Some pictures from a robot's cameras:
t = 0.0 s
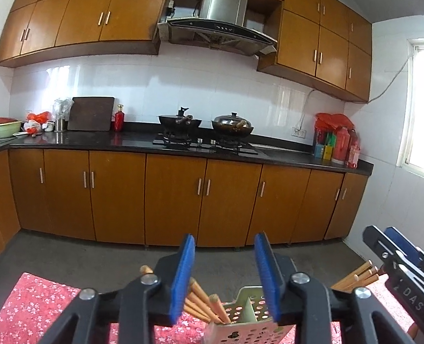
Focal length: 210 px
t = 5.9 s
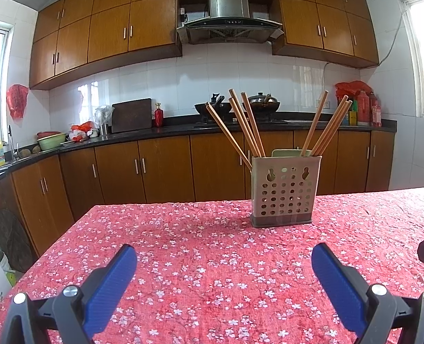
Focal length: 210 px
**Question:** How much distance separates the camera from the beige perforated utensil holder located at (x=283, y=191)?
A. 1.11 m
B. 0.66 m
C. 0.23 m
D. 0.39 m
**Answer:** D. 0.39 m

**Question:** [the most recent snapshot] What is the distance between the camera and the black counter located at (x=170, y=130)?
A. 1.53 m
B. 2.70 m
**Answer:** A. 1.53 m

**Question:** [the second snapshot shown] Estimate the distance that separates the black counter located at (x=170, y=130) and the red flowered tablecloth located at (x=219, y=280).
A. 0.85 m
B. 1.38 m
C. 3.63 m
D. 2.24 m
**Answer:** B. 1.38 m

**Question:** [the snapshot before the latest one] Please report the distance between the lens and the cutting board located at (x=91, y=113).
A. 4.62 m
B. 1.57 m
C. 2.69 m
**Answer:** B. 1.57 m

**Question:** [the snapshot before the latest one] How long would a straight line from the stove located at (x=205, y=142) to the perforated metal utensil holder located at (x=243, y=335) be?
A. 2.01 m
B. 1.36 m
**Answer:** B. 1.36 m

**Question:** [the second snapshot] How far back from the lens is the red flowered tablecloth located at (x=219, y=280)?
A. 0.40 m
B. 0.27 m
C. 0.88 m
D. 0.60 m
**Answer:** B. 0.27 m

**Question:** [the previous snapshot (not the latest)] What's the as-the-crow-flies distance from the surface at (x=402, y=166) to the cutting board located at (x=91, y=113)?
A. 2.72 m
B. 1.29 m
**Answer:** A. 2.72 m

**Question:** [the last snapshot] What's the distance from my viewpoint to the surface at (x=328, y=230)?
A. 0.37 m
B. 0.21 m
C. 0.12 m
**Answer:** A. 0.37 m

